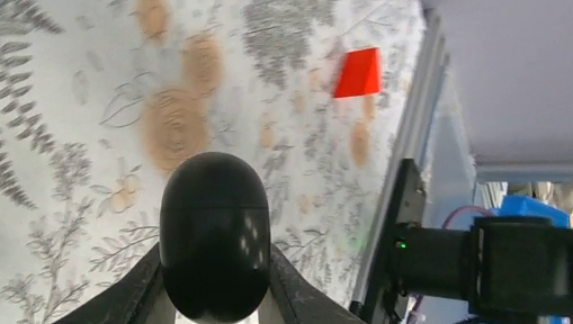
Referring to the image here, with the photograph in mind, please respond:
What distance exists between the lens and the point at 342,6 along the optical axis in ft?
1.297

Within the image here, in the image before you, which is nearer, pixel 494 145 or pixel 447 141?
pixel 447 141

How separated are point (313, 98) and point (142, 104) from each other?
163 mm

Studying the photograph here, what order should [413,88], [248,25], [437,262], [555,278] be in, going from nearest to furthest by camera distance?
[248,25], [555,278], [437,262], [413,88]

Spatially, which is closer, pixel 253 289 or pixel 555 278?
pixel 253 289

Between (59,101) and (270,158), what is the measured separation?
148 millimetres

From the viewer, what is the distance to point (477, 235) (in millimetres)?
419

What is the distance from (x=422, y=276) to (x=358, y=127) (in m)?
0.141

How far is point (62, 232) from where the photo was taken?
17.4cm

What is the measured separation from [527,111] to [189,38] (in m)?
0.593

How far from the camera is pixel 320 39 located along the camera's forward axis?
362 millimetres

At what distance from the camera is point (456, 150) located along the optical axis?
696 millimetres

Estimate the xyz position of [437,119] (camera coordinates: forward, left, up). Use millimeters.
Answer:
(614, -178, 50)

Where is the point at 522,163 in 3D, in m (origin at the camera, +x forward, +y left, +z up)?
(0.769, -0.347, -0.004)

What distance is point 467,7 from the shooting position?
60.5 centimetres

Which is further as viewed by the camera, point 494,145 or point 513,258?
point 494,145

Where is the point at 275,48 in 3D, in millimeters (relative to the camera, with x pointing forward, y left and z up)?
(309, 8, 70)

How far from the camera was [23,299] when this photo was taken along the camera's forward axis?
6.23 inches

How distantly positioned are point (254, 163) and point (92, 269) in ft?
0.408

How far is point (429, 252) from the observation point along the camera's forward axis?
1.425 feet

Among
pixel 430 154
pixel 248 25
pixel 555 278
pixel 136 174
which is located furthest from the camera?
pixel 430 154

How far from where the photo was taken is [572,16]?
581 mm
